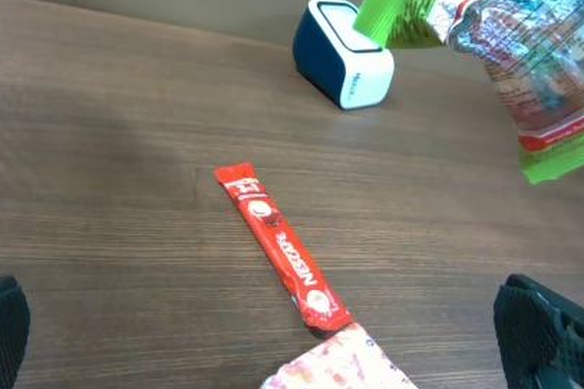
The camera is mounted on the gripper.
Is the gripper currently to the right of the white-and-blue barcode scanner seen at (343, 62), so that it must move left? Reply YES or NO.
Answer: NO
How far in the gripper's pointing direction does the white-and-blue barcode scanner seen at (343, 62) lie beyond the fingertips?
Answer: Around 431 millimeters to go.
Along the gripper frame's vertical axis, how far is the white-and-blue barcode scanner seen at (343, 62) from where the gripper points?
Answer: Shift 82 millimeters down.
